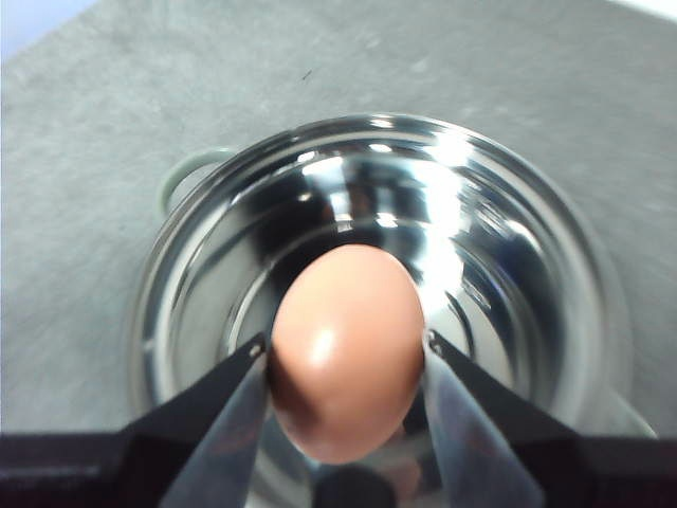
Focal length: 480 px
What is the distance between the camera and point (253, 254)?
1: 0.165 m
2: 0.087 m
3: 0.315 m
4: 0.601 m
3
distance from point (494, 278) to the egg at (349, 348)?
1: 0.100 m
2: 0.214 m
2
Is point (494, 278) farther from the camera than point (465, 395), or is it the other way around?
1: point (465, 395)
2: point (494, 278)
2
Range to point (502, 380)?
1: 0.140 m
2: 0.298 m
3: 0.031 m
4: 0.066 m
2
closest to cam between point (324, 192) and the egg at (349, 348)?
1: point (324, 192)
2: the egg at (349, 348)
2
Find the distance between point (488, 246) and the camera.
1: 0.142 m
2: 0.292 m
2
